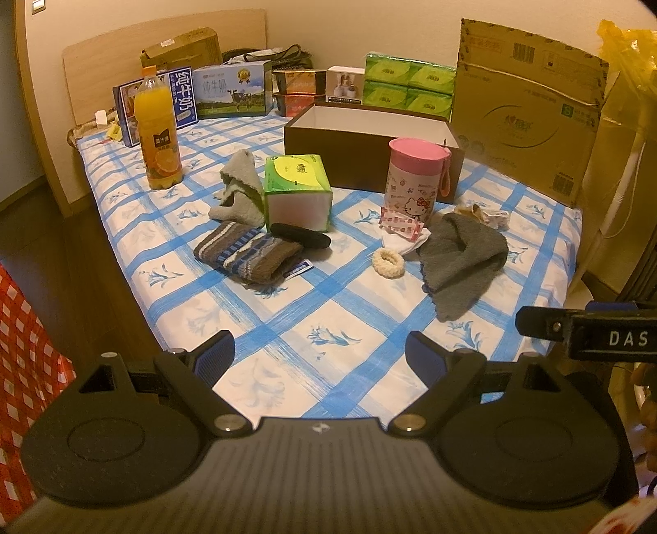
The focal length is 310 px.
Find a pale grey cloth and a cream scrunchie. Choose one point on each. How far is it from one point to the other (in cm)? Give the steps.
Pale grey cloth: at (240, 201), depth ≈ 47.1 cm
Cream scrunchie: at (389, 262), depth ≈ 43.1 cm
Difference across the image ≈ 24.4 cm
Depth difference = 47.1 − 43.1 = 4.0 cm
Distance = √(difference across the image² + depth difference²) = √(24.4² + 4.0²) = 24.7 cm
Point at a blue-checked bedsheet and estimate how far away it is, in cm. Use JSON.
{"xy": [320, 340], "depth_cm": 33.3}
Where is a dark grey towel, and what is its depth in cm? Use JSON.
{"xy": [462, 256], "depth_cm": 36.6}
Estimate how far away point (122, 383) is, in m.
0.066
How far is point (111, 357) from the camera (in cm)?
7.6
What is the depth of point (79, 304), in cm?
100.8
